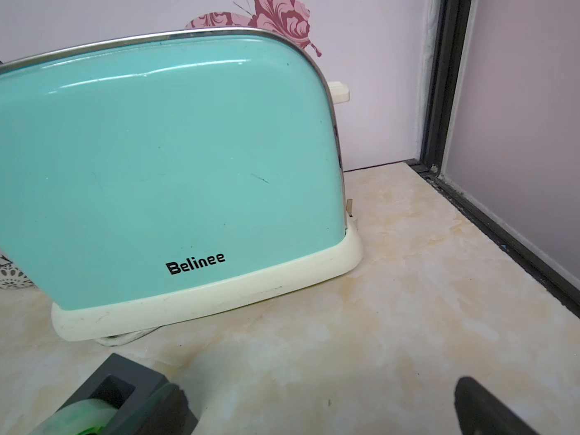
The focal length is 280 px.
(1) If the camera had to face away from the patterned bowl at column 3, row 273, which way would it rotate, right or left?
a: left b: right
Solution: b
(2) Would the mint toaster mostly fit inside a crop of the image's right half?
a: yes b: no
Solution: b
